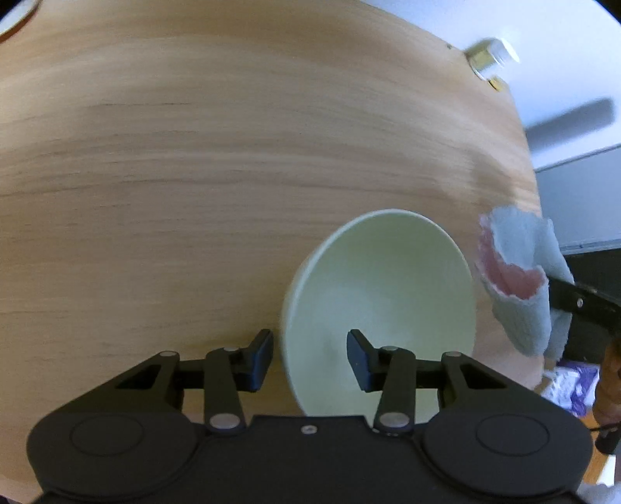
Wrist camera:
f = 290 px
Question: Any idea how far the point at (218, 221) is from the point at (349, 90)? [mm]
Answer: About 151 millimeters.

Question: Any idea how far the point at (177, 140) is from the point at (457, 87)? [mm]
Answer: About 320 millimeters.

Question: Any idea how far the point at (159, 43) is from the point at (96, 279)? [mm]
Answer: About 172 millimeters.

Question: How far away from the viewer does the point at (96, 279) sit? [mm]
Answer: About 129 millimeters.

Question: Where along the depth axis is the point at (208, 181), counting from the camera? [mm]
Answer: About 159 millimeters.

